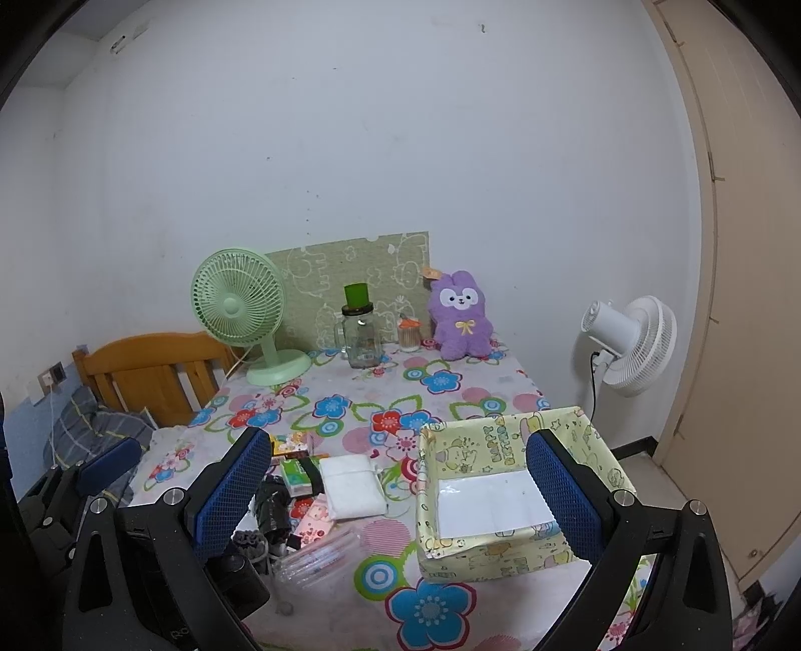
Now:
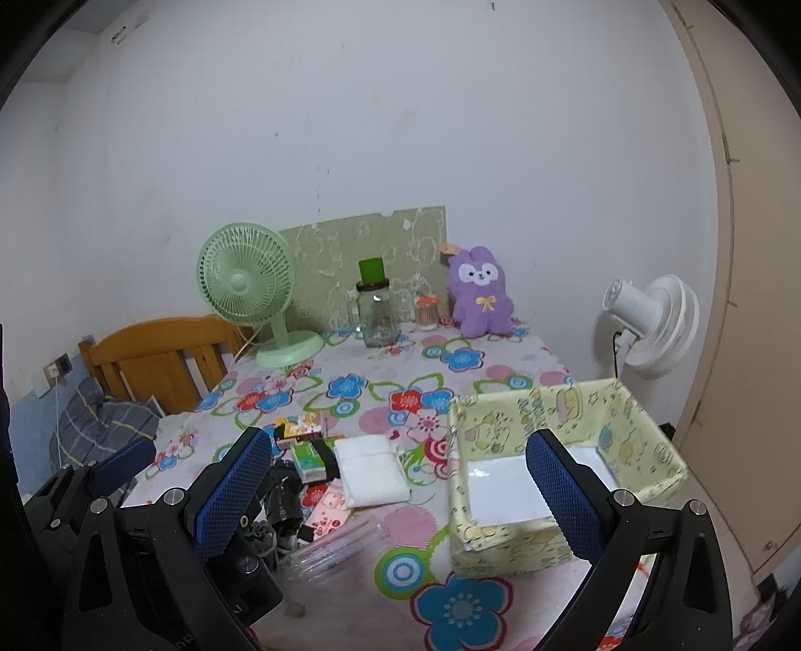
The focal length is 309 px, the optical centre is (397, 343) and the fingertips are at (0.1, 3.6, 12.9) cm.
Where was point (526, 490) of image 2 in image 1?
[492, 505]
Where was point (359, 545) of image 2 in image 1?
[341, 552]
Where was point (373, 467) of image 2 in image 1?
[354, 483]
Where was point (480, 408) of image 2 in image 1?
[449, 434]
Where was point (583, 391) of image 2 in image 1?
[545, 419]
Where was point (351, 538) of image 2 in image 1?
[334, 546]
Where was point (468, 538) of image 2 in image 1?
[428, 547]
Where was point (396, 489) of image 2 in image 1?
[374, 503]
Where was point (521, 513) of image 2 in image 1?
[480, 529]
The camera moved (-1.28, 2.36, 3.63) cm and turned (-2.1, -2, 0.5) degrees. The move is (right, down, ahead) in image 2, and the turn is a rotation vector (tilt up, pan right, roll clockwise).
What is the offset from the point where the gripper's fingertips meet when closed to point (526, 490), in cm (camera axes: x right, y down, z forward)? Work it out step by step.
In image 1: (492, 505)
Lens distortion: too large to triangulate
Estimated depth ≈ 27.7 cm
Right of the camera ≈ 13.5 cm
Down from the camera ≈ 15.3 cm
Offset = (right, down, depth) - fingertips = (13.5, 15.3, 27.7) - (0.1, 3.6, 12.9) = (13.4, 11.7, 14.8) cm
Would the fingertips close on that exact spot? no
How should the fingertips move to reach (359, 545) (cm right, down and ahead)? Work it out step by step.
In image 1: (341, 552)
Lens distortion: too large to triangulate
Estimated depth ≈ 24.1 cm
Right of the camera ≈ -3.6 cm
Down from the camera ≈ 18.8 cm
Offset = (right, down, depth) - fingertips = (-3.6, 18.8, 24.1) - (0.1, 3.6, 12.9) = (-3.7, 15.2, 11.2) cm
Would the fingertips close on that exact spot? no
